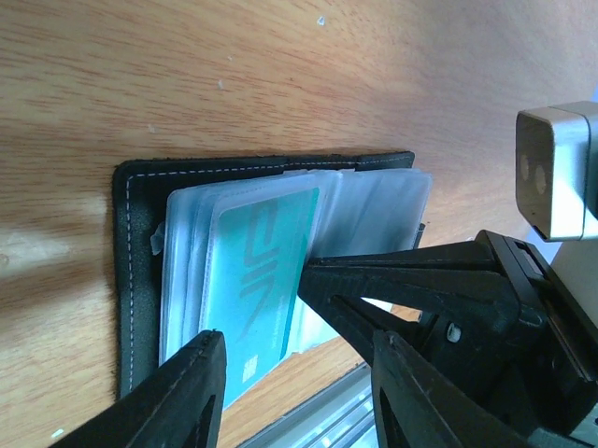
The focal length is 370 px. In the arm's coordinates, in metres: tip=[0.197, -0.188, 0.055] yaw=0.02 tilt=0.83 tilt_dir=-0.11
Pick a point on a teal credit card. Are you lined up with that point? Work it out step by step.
Teal credit card: at (258, 245)
Going straight down, the gripper lands at: (221, 291)
Offset right in the image ~ 0.017 m
Offset up in the image ~ 0.008 m
Image right, in the arm's axes = (cos(yaw), sin(yaw)) = (cos(0.02), sin(0.02)) = (1.000, 0.020)
Image up, in the arm's axes = (-sin(yaw), cos(yaw)) = (-0.020, 1.000)
Move = offset right * image right + offset up * image up = 0.017 * (1.000, 0.020) + 0.008 * (-0.020, 1.000) = (0.017, 0.008) m
New position = tip + move = (0.197, -0.188) + (0.017, 0.008) = (0.214, -0.180) m
Length of the move = sqrt(0.017**2 + 0.008**2) = 0.019 m
Lined up (within 0.02 m)? 0.019 < 0.02, so yes
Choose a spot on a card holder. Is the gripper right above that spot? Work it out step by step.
Card holder: at (144, 184)
Going straight down, the gripper lands at: (221, 291)
Offset right in the image ~ -0.011 m
Offset up in the image ~ 0.037 m
Image right, in the arm's axes = (cos(yaw), sin(yaw)) = (cos(0.02), sin(0.02)) = (1.000, 0.020)
Image up, in the arm's axes = (-sin(yaw), cos(yaw)) = (-0.020, 1.000)
Move = offset right * image right + offset up * image up = -0.011 * (1.000, 0.020) + 0.037 * (-0.020, 1.000) = (-0.012, 0.037) m
New position = tip + move = (0.197, -0.188) + (-0.012, 0.037) = (0.185, -0.151) m
Length of the move = sqrt((-0.012)**2 + 0.037**2) = 0.039 m
Lined up (within 0.02 m)? 0.039 >= 0.02, so no
